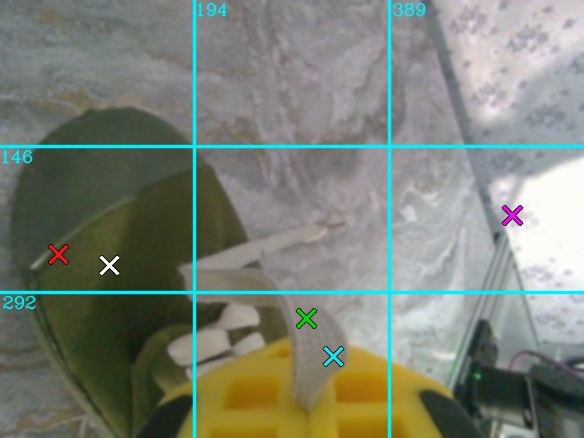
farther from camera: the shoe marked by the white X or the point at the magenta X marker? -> point at the magenta X marker
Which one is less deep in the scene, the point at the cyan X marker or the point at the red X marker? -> point at the cyan X marker
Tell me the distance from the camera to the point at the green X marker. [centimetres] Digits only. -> 6.3
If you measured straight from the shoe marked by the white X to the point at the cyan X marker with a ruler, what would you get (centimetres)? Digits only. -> 10.9
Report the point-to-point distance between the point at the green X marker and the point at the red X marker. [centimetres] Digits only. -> 10.8
